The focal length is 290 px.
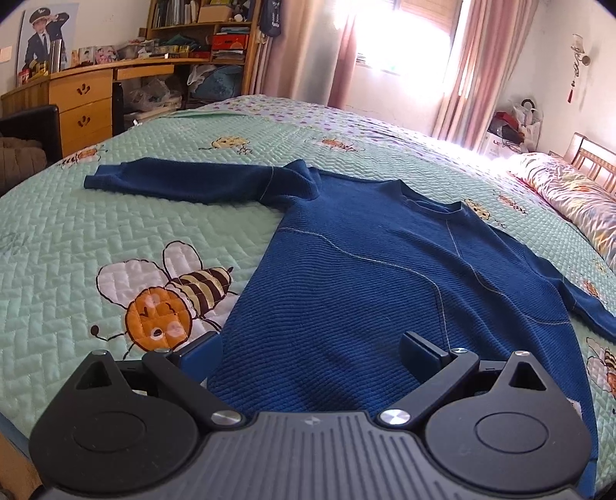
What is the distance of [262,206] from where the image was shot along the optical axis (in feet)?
1.197

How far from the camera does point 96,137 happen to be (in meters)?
0.971

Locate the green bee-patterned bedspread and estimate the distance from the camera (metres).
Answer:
(77, 238), 0.237 metres

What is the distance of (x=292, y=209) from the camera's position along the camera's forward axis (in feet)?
1.065

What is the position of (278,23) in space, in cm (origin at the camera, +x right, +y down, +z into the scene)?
(-24.8, -185.1, 160.9)

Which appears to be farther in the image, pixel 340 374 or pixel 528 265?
pixel 528 265

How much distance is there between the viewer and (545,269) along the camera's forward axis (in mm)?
388

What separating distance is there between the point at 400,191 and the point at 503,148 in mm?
2091

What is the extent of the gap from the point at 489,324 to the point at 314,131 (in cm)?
77.1

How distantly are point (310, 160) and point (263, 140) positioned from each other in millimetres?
137

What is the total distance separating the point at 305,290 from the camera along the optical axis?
0.232 m

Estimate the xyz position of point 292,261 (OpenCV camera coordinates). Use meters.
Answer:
(-0.017, -0.003, 0.252)

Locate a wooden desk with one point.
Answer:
(81,100)

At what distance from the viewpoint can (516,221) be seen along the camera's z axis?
59.5cm

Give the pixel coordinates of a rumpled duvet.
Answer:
(569, 195)

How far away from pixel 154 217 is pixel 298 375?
24.7 centimetres

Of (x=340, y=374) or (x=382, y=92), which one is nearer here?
(x=340, y=374)

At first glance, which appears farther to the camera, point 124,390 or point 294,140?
point 294,140

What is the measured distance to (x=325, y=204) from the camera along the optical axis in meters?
0.370

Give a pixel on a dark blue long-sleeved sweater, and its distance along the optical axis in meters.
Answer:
(365, 276), 0.276 meters

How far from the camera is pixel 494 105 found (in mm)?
1793
